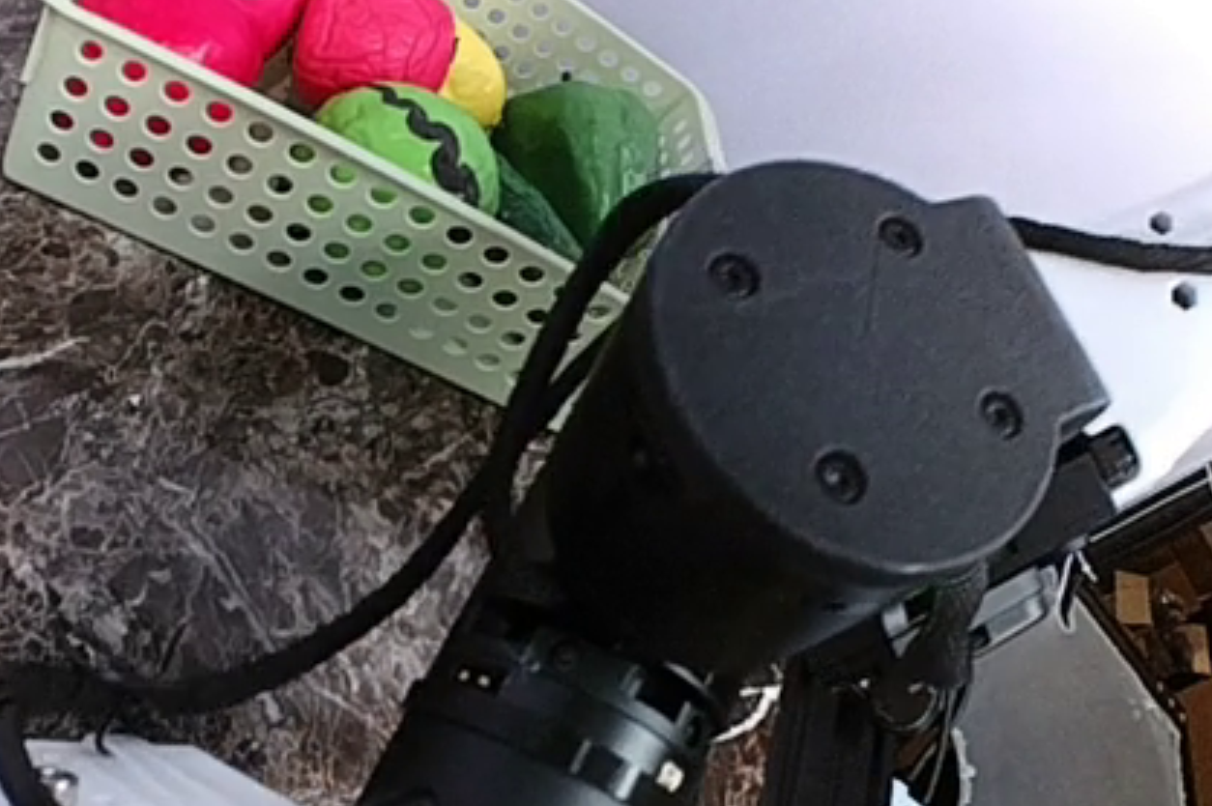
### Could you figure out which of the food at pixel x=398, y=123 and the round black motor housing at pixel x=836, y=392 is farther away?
The food

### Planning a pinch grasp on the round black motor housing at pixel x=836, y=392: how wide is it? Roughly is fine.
5 cm

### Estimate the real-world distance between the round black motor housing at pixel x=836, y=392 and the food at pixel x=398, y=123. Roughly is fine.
25 cm

